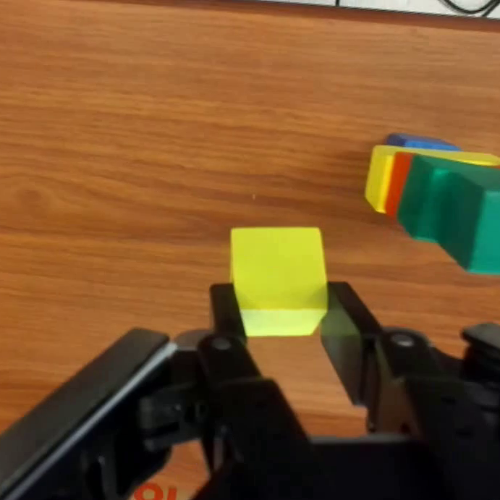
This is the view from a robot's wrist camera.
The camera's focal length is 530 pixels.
What would you say the width of the yellow top block at pixel (276, 254) is? 2.9 cm
What's the distance to the yellow top block at pixel (276, 254) from the camera position? 16.5 cm
